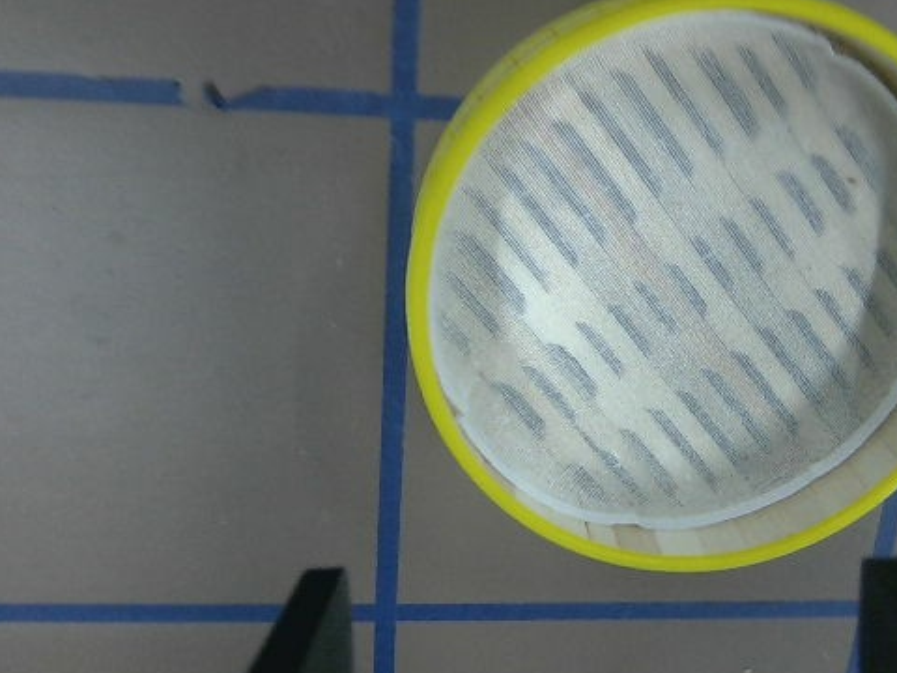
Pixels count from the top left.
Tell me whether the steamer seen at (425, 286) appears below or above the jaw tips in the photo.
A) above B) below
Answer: A
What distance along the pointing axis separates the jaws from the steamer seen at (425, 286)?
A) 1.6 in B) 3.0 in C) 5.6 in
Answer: C
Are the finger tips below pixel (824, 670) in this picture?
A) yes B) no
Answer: B
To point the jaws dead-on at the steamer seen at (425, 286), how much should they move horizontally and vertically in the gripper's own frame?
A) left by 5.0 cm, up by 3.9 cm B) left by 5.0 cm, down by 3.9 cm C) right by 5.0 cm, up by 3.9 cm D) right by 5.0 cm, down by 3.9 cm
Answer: A
